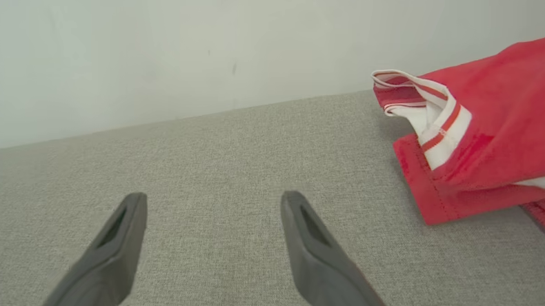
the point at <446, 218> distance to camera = 21 cm
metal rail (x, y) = not visible
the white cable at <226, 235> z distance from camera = no white cable visible
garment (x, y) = <535, 118>
